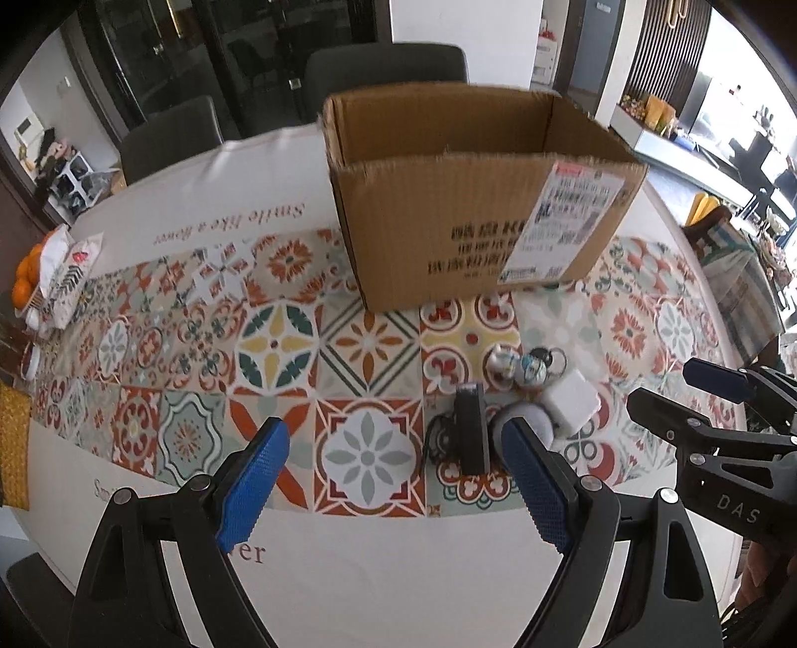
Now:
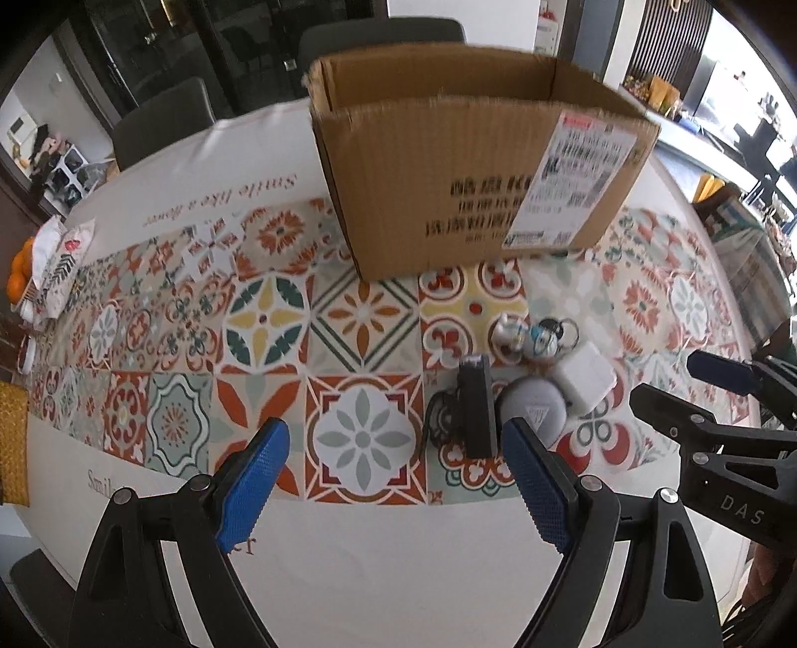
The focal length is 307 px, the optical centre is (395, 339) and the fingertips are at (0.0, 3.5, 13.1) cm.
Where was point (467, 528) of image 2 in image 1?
[463, 538]
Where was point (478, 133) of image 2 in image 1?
[478, 185]
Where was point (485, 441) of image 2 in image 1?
[479, 459]
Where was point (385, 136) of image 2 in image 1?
[395, 189]
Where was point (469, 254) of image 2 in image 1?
[467, 289]
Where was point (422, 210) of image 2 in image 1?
[425, 252]
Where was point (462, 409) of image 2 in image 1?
[458, 430]
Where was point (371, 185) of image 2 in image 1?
[381, 232]
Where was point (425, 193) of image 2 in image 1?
[428, 238]
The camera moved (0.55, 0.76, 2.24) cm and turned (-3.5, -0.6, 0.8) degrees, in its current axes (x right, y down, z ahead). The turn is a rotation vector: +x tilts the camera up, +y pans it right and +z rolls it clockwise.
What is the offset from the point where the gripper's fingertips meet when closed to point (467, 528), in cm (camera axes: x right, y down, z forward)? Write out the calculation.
Match in image 1: (463, 538)
Lens distortion: too large to triangulate
Depth by eye ~ 18.6 cm
Right of the camera ~ 5.2 cm
Down from the camera ~ 13.6 cm
From the fingertips = (right, down, depth) - fingertips = (5.2, 13.6, 18.6) - (0.0, 3.5, 13.1) = (5.2, 10.1, 5.5) cm
Between the fingers? no
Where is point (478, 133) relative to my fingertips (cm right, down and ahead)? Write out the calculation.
Match in image 1: (478, 185)
Lens distortion: too large to triangulate
Depth by eye ~ 12.8 cm
Right of the camera ~ 4.3 cm
Down from the camera ~ -10.6 cm
From the fingertips = (right, down, depth) - fingertips = (4.3, -10.6, 12.8) - (0.0, 3.5, 13.1) = (4.3, -14.1, -0.3) cm
Between the fingers? no
